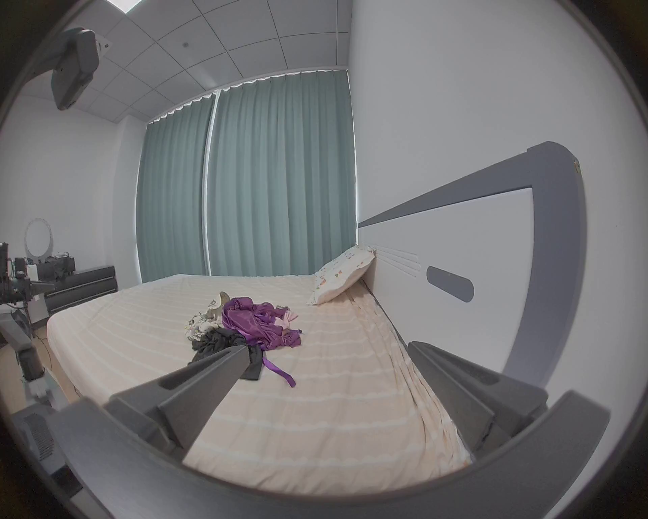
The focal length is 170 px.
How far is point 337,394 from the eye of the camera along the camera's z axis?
349mm

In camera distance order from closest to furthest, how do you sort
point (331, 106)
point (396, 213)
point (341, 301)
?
point (396, 213) → point (341, 301) → point (331, 106)

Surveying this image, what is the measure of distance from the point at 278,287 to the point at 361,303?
63.9 cm

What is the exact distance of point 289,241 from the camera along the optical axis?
188.1 cm

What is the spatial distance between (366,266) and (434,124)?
2.250 feet

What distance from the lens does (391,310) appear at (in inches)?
24.93

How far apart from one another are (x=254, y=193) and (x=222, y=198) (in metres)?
0.422

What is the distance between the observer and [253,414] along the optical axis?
28.1 centimetres

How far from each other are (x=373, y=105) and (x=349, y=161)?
981mm

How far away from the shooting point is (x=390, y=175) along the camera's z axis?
25.67 inches

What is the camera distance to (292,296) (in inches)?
41.15

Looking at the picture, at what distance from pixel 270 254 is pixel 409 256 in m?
1.657

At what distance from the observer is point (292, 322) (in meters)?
0.714

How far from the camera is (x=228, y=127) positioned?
5.584ft

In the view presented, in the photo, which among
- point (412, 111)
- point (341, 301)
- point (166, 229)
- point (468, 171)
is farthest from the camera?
point (166, 229)

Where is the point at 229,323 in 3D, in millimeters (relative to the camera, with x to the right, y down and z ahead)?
(-318, 215, 529)

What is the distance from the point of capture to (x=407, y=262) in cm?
50.4

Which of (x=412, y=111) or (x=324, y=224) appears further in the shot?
(x=324, y=224)

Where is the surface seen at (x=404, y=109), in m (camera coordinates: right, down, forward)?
(0.258, -0.477, 0.415)

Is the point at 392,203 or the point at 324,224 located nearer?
the point at 392,203

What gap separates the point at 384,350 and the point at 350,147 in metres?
1.919

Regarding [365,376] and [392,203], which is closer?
[365,376]

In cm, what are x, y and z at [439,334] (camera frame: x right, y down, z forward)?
(24.3, 15.6, 30.7)
